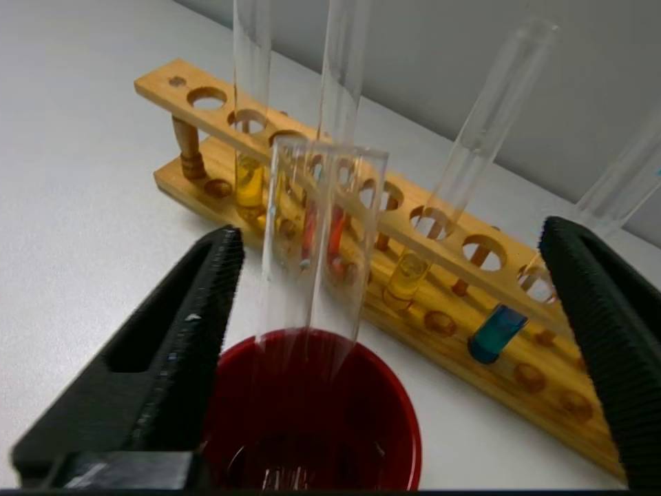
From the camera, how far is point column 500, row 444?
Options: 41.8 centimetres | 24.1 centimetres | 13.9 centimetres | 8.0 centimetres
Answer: 24.1 centimetres
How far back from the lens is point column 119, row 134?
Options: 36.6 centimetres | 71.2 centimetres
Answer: 36.6 centimetres
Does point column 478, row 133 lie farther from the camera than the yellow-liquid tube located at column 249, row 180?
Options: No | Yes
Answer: No
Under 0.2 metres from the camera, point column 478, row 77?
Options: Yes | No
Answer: No
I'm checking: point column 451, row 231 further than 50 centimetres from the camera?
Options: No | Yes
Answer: No
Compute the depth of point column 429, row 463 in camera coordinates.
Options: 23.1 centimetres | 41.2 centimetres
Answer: 23.1 centimetres
